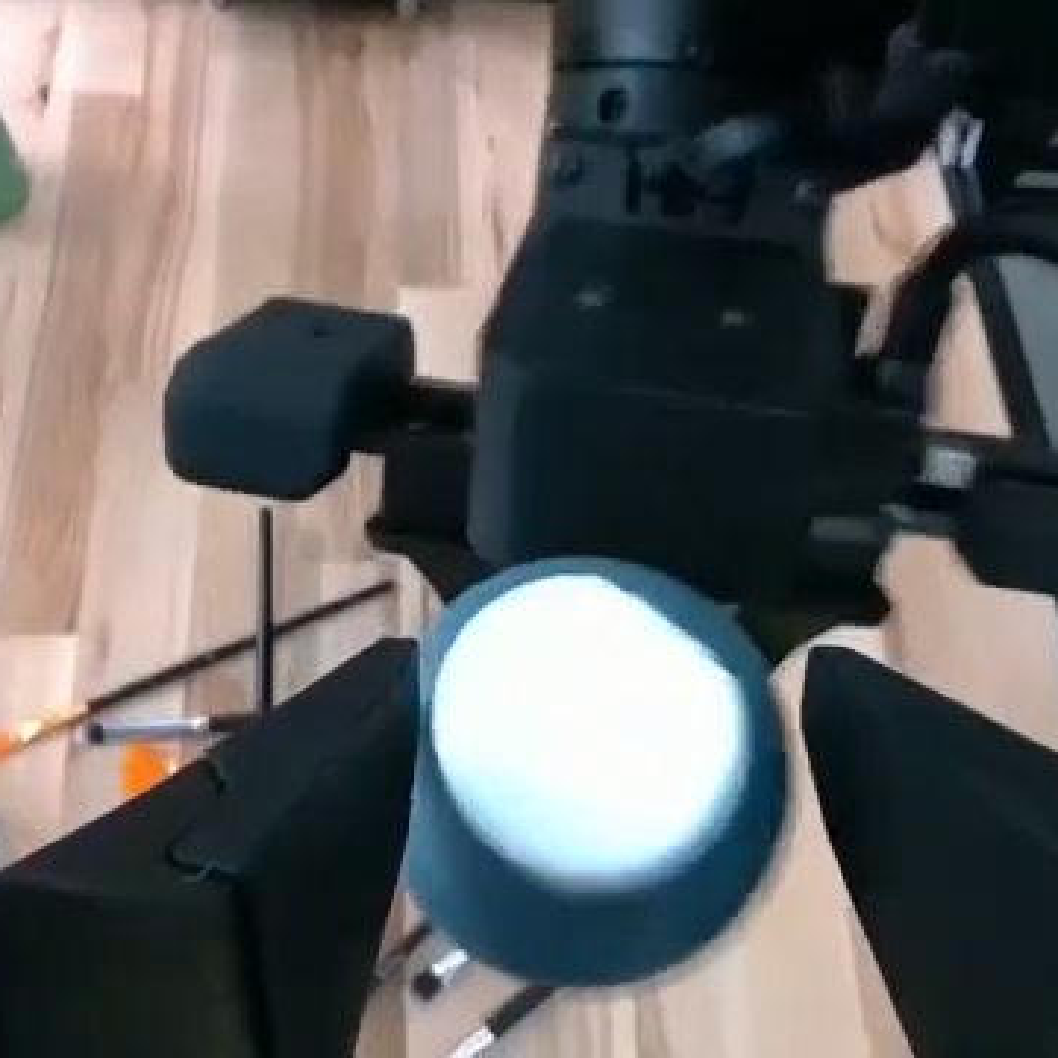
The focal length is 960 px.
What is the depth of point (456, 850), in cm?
8.6
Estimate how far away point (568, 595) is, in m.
0.09
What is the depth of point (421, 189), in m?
0.50
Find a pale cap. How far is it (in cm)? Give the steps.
Position in the image: (586, 733)
Edges: (466, 627), (703, 843)
Size in the image = sqrt((703 - 466)^2 + (843 - 627)^2) = 321 px
Real size: about 2.8 cm
Distance from the camera = focal length * real size / size in the image = 960 * 2.8 / 321 = 8.4 cm
